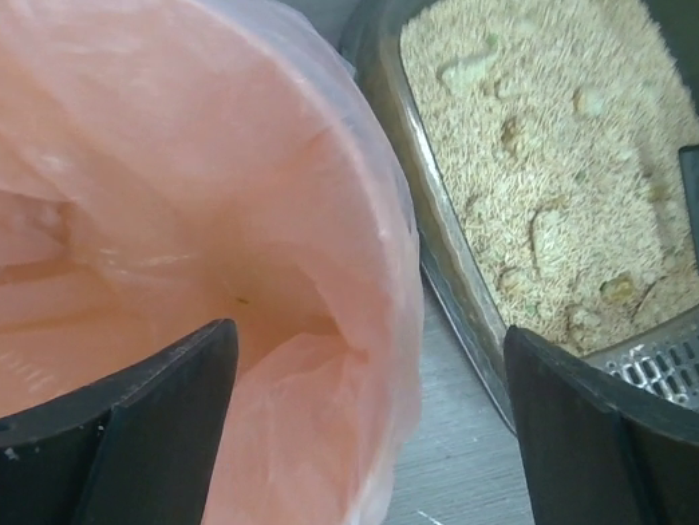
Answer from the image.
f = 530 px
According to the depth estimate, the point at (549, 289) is 381 mm from the camera.
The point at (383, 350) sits 162 mm from the camera.
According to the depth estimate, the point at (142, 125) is 199 mm from the camera.
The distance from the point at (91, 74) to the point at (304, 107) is 79 mm.
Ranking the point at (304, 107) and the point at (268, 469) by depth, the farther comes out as the point at (268, 469).
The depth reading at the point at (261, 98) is 165 mm.
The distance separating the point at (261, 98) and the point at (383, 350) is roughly 87 mm.
